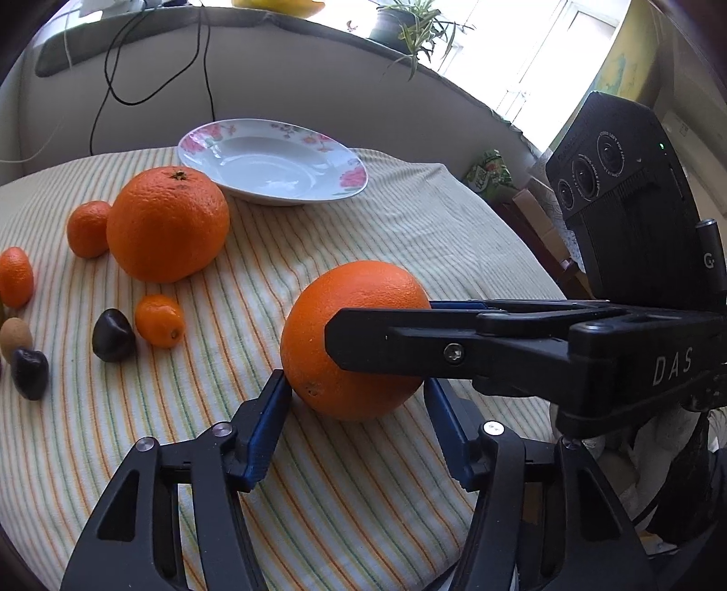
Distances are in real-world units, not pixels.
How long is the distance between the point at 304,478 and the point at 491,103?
227.1 centimetres

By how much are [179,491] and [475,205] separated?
0.461 m

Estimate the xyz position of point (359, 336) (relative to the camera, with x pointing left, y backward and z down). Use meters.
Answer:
(0.000, -0.077, 0.009)

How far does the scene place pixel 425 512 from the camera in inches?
4.17

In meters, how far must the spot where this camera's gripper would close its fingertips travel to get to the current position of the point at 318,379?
0.043

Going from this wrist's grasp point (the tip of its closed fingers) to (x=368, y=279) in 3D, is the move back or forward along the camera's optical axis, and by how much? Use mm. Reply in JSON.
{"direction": "back", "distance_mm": 26}

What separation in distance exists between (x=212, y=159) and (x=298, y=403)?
0.224 metres

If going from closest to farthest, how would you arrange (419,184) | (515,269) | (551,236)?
(515,269) < (419,184) < (551,236)

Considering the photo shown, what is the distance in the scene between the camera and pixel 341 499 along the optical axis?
10.0 cm

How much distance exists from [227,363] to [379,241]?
0.532 ft

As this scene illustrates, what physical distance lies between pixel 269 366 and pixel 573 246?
128.4 cm

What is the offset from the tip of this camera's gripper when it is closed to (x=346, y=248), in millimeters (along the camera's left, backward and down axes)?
(9, -83, -76)

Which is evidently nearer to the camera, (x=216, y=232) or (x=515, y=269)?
(x=216, y=232)

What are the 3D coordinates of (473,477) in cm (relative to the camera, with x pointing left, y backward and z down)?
(-3.1, -6.0, 4.7)

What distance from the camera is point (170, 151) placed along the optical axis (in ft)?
0.713

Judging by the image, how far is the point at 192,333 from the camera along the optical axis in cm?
12.4

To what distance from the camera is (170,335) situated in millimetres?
106

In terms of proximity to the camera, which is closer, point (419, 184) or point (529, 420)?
point (529, 420)

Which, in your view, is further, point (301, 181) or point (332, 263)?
point (301, 181)

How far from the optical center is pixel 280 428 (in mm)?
95

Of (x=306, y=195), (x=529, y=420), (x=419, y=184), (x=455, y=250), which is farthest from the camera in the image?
(x=419, y=184)

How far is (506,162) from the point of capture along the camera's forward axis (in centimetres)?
83.8

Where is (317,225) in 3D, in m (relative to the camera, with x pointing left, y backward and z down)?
(0.033, -0.219, -0.062)

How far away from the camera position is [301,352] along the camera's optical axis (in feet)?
0.309

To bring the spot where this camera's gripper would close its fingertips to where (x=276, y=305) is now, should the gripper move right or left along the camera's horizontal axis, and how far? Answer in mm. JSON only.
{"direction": "left", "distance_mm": 46}

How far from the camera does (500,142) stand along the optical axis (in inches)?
29.13

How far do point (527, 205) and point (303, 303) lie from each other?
0.864m
